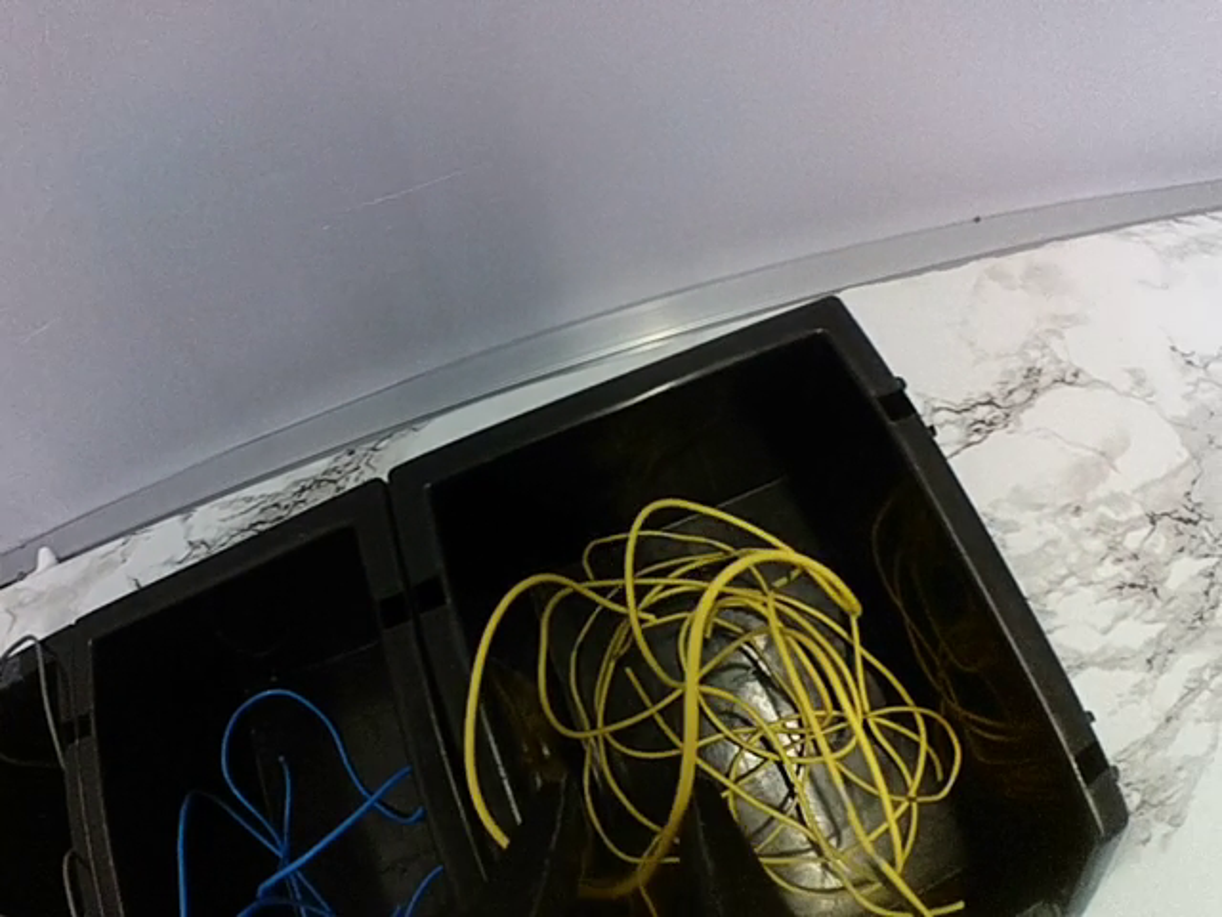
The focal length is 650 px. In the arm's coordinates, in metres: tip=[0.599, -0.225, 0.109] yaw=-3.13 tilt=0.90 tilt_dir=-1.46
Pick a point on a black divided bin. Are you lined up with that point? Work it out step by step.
Black divided bin: at (783, 425)
Spot straight below the gripper: (671, 791)
Error right in the image ≈ 0.038 m
Error up in the image ≈ 0.098 m
Image right, in the arm's axes = (cos(yaw), sin(yaw)) = (cos(-3.13), sin(-3.13)) = (-1.000, -0.012)
Image up, in the arm's axes = (-sin(yaw), cos(yaw)) = (0.012, -1.000)
Move = error right × image right + error up × image up = 0.038 × (-1.000, -0.012) + 0.098 × (0.012, -1.000) = (-0.037, -0.098) m
Goal = tip + move = (0.599, -0.225) + (-0.037, -0.098) = (0.562, -0.323) m
Length of the move = √((-0.037)² + (-0.098)²) = 0.105 m
Lined up (within 0.02 m)? 0.105 ≥ 0.02, so no
